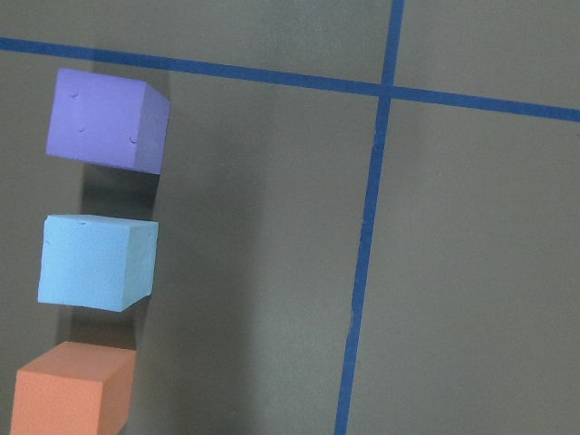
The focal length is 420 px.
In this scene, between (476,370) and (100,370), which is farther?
(476,370)

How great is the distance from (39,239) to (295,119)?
23.5cm

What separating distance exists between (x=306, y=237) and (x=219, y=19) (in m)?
0.193

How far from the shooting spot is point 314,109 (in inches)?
13.60

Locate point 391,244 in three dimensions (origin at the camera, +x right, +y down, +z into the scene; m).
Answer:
(0.085, 0.024, 0.349)

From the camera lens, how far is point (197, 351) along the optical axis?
351 mm

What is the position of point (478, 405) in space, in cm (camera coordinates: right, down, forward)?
(15.9, 16.1, 35.4)

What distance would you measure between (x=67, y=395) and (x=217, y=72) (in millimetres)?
262

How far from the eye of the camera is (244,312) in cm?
35.0

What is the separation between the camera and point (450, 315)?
0.352 m

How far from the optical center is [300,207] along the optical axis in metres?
0.348

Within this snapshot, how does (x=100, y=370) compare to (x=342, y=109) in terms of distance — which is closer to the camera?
(x=100, y=370)

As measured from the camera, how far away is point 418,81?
13.59 inches

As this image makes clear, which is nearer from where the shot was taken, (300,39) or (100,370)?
(100,370)

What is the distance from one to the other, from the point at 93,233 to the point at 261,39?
0.658 ft

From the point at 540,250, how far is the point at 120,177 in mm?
355

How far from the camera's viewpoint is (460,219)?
349 mm

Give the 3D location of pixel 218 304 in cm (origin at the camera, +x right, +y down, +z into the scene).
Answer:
(-6.0, 7.4, 35.0)

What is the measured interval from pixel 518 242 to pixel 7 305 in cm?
43.1

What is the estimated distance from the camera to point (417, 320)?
0.351m

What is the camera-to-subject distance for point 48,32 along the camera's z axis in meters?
0.342
